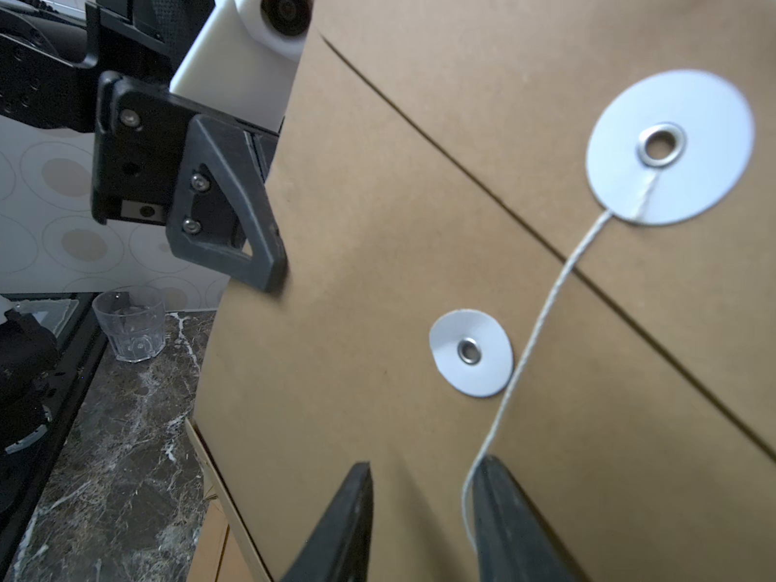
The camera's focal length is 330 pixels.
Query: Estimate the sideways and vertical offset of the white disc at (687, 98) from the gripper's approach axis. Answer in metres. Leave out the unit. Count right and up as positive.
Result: [0.048, 0.090]
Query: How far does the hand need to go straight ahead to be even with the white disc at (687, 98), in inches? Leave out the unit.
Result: 0.3
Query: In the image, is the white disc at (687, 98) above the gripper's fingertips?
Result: yes
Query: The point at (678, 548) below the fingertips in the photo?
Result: yes
